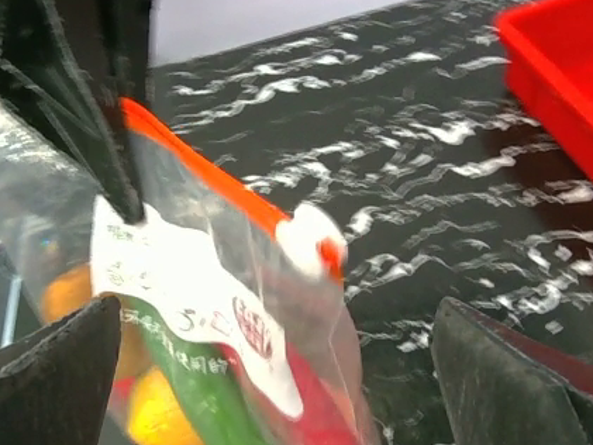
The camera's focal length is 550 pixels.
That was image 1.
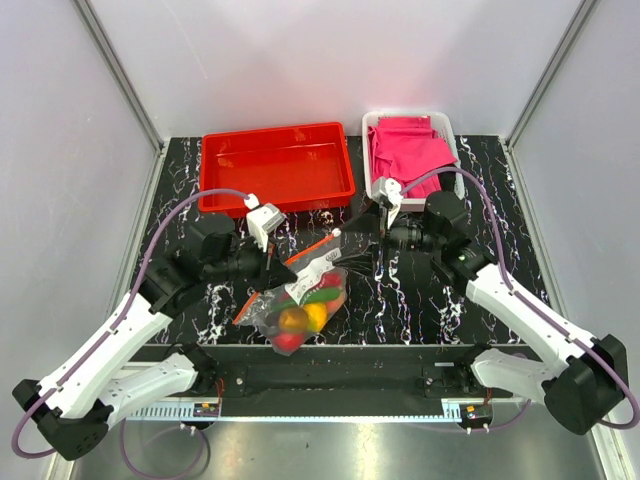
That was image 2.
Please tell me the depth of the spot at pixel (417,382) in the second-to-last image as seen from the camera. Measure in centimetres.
about 41.3 cm
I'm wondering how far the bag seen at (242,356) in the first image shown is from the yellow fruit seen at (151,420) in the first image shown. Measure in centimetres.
about 10.8 cm
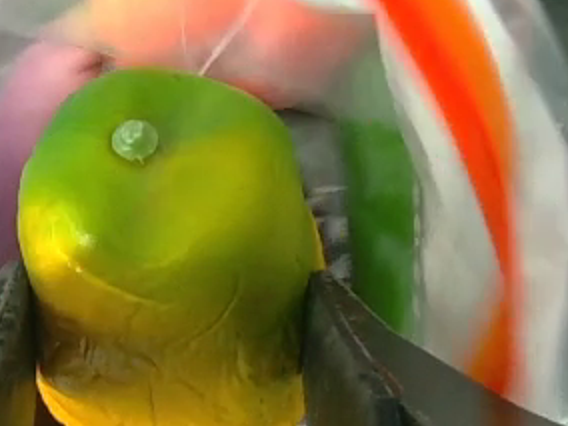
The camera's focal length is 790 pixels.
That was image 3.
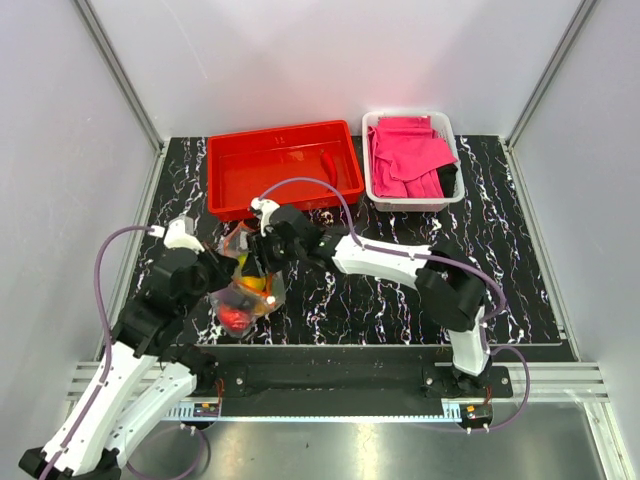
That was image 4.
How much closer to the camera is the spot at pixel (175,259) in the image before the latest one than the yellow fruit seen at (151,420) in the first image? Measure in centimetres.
16.1 cm
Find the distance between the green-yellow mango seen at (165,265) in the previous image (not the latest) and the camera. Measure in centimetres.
about 11.7 cm
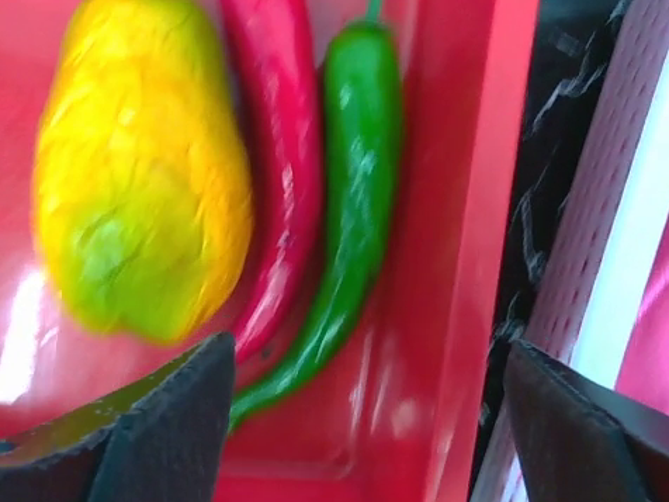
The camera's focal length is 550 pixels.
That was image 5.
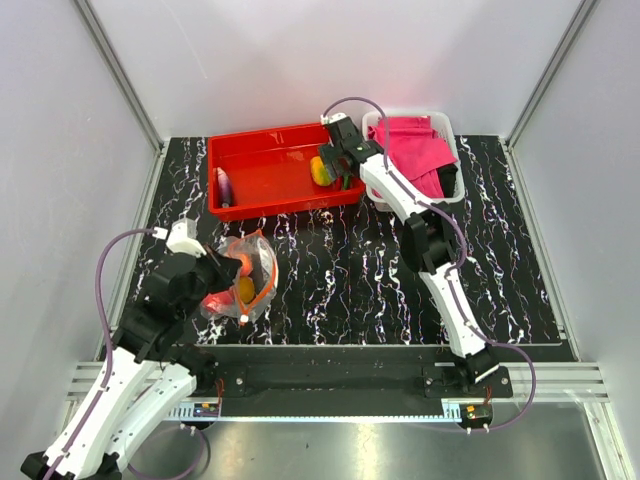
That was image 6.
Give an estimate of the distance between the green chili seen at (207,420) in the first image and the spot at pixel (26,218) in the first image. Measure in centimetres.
about 13.3 cm
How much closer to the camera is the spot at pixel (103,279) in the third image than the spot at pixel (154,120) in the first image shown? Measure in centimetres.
8.6 cm
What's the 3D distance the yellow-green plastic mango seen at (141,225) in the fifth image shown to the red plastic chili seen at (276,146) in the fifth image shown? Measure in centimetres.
about 6.0 cm
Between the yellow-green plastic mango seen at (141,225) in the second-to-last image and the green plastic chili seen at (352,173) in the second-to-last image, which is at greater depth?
the green plastic chili
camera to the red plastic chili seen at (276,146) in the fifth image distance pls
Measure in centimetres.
about 19.5 cm
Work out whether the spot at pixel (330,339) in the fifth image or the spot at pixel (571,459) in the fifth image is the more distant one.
the spot at pixel (330,339) in the fifth image
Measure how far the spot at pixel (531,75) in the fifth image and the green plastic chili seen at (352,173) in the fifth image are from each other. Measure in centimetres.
about 10.0 cm
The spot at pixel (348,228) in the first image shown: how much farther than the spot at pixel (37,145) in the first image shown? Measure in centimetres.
about 25.1 cm
